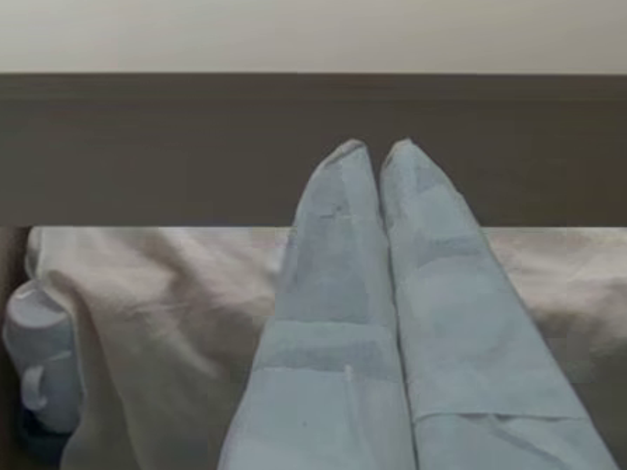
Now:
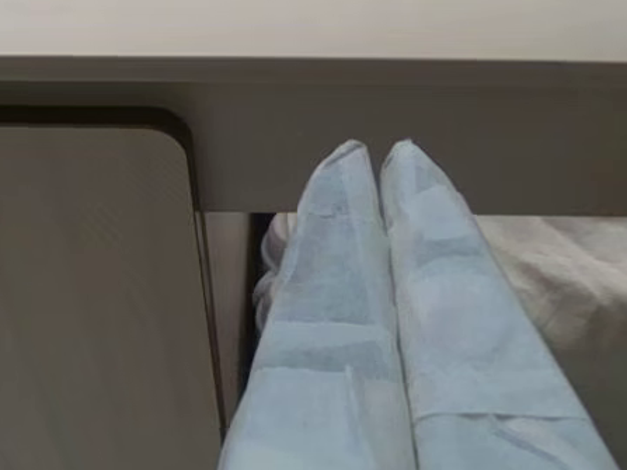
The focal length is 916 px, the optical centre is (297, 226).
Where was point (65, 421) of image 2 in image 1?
out of view
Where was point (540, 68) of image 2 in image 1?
[74, 81]
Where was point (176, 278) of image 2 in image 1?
out of view
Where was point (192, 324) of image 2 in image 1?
out of view
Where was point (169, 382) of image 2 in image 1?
out of view
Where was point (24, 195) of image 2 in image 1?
out of view
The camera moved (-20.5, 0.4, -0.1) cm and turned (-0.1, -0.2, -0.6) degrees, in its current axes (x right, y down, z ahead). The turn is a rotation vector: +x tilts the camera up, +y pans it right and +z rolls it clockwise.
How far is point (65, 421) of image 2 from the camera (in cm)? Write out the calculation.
In image 1: out of view, so can't triangulate
Depth ≈ 61.0 cm
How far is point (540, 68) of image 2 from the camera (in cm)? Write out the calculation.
In image 1: (74, 81)
Lens distortion: small
Corrected for the turn = (74, 81) rotated by (0.1, 0.2, 0.6) degrees = (79, 77)
Parallax in x = 79 − 540 = -461 px
Pixels from centre = 79 − 297 = -218 px
Depth = (focal length × move right − pixels from centre × move ahead) ÷ parallax = (916 × (-20.5) − (-218) × (-0.1)) ÷ (-461) = (-18778 − 21.8) ÷ (-461) = -18799.8 ÷ (-461) = 40.8 cm
